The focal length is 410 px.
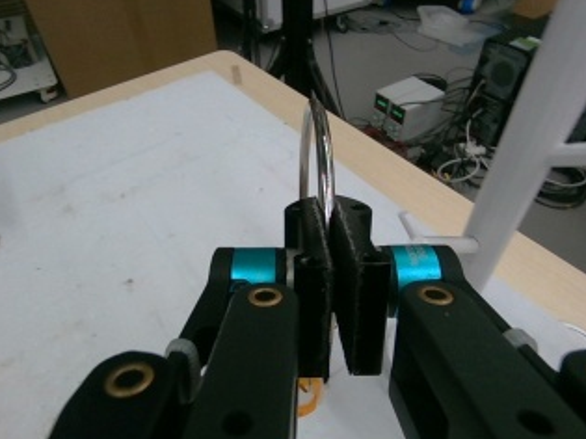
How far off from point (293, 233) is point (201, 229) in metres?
0.282

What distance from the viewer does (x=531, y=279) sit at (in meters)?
0.356

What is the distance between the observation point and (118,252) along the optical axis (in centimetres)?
36.7

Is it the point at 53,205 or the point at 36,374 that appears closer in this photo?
the point at 36,374

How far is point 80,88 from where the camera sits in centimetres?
179.7

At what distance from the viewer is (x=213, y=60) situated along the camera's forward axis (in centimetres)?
67.8

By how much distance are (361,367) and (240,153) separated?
0.401m

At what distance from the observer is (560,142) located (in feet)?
0.464

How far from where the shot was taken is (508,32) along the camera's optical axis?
1.395 m

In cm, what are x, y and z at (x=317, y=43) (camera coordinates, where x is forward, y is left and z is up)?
(224.7, -13.4, 98.0)

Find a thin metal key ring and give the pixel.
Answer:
(324, 170)

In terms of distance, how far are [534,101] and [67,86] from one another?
2.039m

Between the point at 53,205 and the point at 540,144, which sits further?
the point at 53,205

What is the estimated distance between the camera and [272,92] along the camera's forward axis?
0.600m

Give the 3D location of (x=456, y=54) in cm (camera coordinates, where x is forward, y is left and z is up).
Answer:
(211.1, -85.0, 85.7)

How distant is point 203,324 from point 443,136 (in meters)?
1.666

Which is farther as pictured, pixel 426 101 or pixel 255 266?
pixel 426 101

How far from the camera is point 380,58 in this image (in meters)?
2.104
